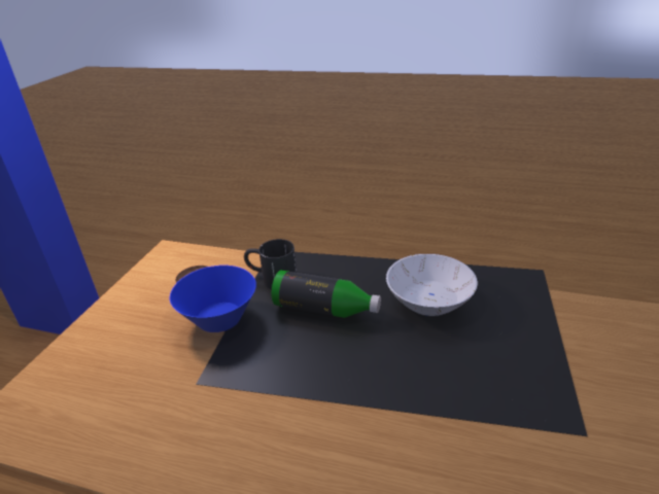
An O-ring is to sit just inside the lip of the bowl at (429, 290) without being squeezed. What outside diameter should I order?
about 15.8 centimeters
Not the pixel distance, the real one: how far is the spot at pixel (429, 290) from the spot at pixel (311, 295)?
about 23.4 centimeters
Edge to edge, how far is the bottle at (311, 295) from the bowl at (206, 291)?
about 3.1 centimeters
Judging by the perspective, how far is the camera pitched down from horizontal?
about 33°
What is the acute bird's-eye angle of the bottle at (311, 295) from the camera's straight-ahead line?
about 70°
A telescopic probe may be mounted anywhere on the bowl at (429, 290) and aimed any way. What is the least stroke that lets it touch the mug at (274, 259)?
about 18.6 centimeters
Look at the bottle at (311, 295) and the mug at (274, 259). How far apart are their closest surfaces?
about 0.8 centimeters
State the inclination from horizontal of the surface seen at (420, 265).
about 57°
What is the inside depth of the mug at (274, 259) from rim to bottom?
about 7.1 centimeters
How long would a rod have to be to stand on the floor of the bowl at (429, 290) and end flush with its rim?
about 4.2 centimeters
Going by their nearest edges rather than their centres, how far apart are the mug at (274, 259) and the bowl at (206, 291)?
about 4.3 centimeters
